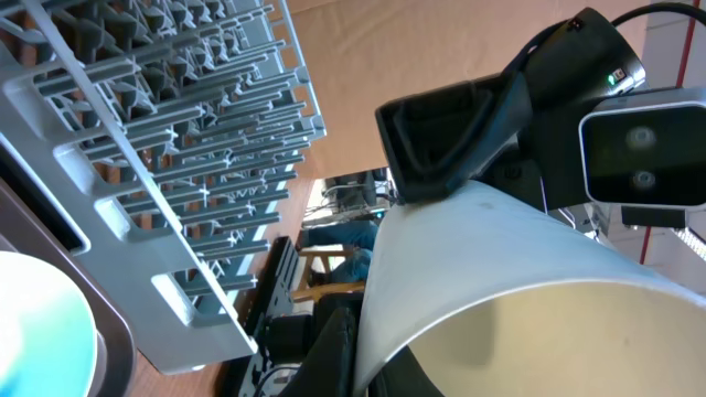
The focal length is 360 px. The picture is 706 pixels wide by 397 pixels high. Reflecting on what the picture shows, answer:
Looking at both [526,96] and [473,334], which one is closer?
[473,334]

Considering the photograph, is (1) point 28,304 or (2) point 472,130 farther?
(1) point 28,304

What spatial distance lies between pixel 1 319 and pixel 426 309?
27.3cm

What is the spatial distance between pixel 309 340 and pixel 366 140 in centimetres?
55.2

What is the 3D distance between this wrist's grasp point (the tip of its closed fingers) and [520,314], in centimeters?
5.9

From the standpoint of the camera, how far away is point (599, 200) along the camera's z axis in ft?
0.535

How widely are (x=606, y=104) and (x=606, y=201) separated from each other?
0.044 metres

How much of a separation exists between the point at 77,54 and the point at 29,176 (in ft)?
0.435

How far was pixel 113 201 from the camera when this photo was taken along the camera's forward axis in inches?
9.41

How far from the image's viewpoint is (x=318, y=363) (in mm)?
64

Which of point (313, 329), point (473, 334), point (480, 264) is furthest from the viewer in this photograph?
point (313, 329)

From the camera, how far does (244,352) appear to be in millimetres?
322

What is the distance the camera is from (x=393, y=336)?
6.6cm

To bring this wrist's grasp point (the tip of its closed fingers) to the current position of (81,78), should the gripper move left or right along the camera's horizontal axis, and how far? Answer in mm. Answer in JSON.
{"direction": "left", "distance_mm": 147}

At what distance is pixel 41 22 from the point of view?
17.5 cm

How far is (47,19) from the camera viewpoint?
178 millimetres

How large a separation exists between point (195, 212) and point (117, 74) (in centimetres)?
17.3

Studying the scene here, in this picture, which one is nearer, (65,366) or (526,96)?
(526,96)

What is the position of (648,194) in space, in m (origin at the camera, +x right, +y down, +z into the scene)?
(0.123, -0.002, 0.150)

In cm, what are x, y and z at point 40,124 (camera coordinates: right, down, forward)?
(-18.2, -4.3, 20.4)

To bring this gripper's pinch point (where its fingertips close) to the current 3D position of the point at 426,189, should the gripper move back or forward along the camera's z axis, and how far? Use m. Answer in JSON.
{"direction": "forward", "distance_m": 0.024}

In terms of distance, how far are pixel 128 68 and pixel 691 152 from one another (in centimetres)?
30.7

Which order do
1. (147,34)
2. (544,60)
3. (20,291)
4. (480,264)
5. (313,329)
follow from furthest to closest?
(313,329)
(147,34)
(20,291)
(544,60)
(480,264)

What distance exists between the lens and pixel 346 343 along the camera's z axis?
0.072 m

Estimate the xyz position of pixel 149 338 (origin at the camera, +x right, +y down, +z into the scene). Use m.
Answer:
(-0.180, 0.121, 0.309)

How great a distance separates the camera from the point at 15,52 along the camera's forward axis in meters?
0.249

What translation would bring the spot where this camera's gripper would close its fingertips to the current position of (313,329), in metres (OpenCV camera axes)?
(-0.055, 0.136, 0.373)
